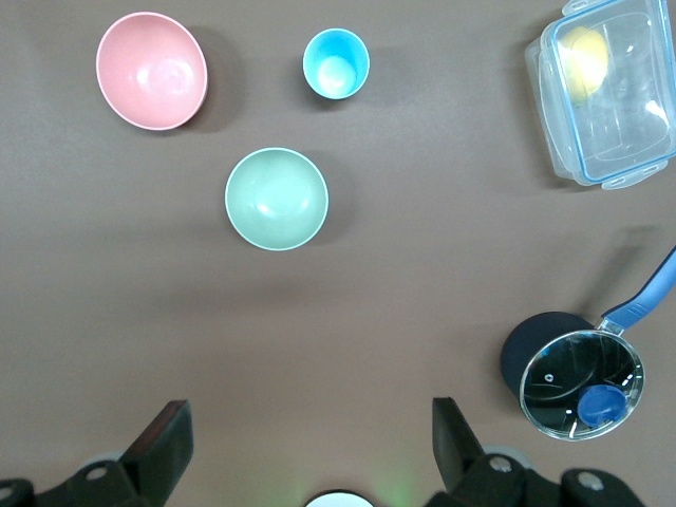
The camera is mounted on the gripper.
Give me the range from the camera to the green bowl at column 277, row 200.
~58 centimetres.
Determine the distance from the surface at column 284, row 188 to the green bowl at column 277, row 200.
~2 centimetres.
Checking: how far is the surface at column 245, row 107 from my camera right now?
~56 centimetres.
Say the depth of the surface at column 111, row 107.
~56 centimetres.
